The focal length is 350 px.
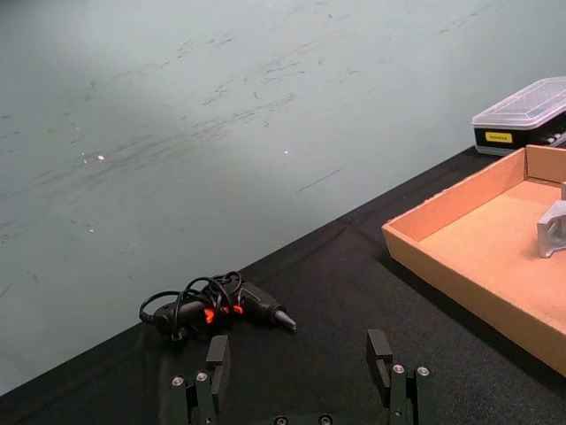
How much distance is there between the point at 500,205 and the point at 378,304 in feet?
0.593

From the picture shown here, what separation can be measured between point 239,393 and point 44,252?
547mm

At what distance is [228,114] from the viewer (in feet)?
2.180

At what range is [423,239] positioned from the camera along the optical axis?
0.372m

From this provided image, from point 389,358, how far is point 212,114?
0.585 meters

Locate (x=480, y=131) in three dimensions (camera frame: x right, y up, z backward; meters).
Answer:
(0.271, 0.105, -0.478)

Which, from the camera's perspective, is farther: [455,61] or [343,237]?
[455,61]

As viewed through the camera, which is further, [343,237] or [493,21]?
[493,21]

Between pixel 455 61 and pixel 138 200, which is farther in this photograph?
pixel 455 61

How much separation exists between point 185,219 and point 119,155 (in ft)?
0.558

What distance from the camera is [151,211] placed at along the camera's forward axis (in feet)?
2.221

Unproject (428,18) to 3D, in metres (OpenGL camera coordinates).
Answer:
(0.302, 0.396, -0.723)

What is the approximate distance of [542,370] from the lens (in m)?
0.217

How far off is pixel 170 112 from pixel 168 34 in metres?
0.130

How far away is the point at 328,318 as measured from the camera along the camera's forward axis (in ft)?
1.068

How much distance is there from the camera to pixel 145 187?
0.660m

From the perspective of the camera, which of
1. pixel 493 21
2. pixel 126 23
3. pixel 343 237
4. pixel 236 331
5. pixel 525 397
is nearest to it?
pixel 525 397

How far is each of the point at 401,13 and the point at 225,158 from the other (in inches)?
18.33

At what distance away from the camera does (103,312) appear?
71.2 centimetres

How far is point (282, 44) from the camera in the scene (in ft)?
2.148

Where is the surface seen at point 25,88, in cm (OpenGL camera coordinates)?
(-42.0, 19.2, -55.9)

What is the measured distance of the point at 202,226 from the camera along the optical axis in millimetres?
717

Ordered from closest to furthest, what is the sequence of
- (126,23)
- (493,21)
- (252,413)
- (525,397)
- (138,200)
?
(525,397)
(252,413)
(126,23)
(138,200)
(493,21)
